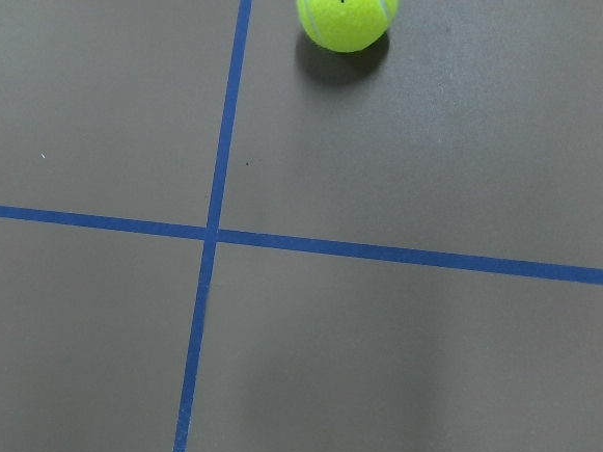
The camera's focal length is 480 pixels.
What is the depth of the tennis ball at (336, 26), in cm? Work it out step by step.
Real span: about 5.7 cm
Endpoints: (303, 26), (388, 26)
Span in the image = 388 - 303 = 85 px
Depth = focal length * real span / span in the image = 480 * 5.7 / 85 = 32.2 cm
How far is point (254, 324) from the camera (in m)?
0.358
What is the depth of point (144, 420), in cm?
37.0
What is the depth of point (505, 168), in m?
0.330
